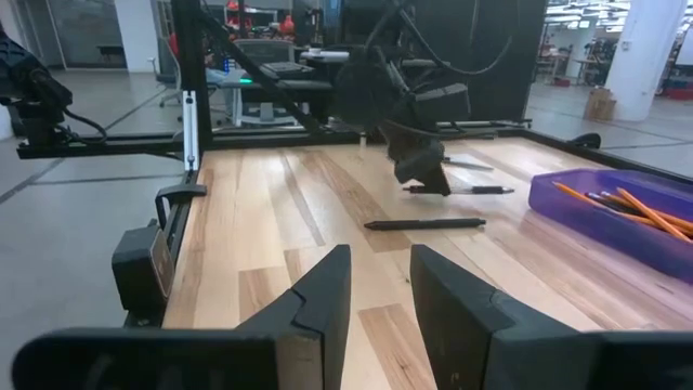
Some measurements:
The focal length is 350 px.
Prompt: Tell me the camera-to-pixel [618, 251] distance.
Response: Somewhere near 37.7 cm.

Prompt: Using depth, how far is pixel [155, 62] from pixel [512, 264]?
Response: They're about 571.8 cm apart.

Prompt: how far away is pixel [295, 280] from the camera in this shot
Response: The camera is 31.1 cm from pixel [295, 280].

